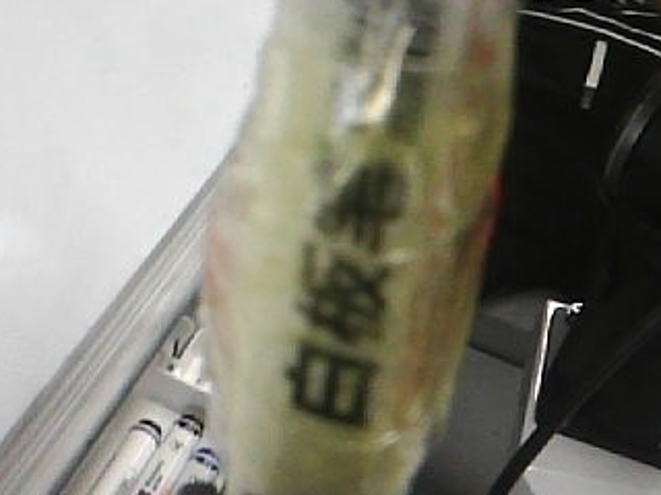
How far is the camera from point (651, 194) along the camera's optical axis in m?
0.387

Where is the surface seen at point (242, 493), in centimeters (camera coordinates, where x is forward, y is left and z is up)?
(8.4, 0.7, -2.0)

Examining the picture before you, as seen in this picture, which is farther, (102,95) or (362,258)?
(102,95)

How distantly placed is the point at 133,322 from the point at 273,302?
0.224 metres

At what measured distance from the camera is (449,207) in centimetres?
7.5

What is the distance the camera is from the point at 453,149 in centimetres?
7.4

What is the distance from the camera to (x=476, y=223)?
7.8cm

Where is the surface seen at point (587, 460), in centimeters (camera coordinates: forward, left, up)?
(43.0, -10.7, -8.9)

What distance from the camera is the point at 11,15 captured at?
0.302m

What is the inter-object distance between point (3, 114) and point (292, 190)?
23.3cm

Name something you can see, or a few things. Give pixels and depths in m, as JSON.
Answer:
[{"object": "white marker", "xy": [368, 229], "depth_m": 0.074}]

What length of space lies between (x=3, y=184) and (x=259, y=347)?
0.218 metres

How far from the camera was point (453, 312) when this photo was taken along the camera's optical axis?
3.13 inches

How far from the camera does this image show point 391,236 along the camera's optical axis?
7.4cm

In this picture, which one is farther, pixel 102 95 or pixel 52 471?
pixel 102 95

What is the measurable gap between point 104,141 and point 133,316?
0.059 metres

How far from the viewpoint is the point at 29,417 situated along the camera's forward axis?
25.8 centimetres

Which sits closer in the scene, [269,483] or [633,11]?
[269,483]
